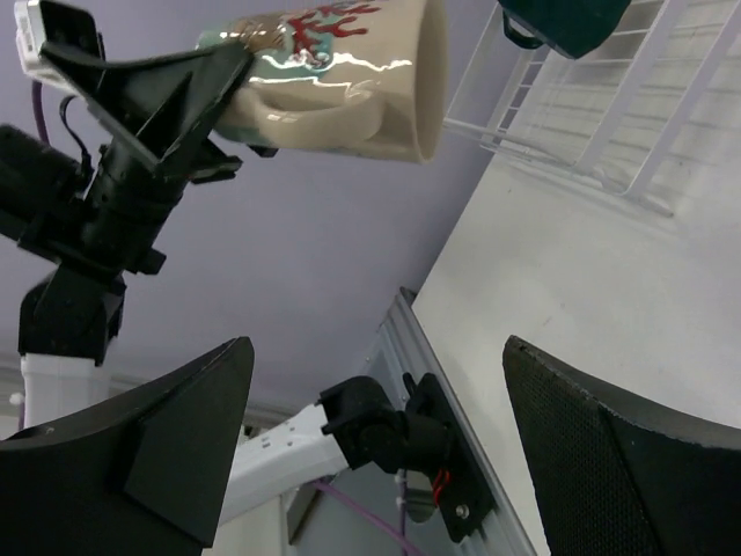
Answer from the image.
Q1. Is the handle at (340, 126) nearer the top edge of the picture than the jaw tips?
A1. yes

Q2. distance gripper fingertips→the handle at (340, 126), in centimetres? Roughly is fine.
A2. 14

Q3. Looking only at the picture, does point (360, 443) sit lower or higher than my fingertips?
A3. lower

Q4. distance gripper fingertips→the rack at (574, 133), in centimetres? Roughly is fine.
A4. 44

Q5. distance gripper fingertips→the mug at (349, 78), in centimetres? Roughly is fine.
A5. 14

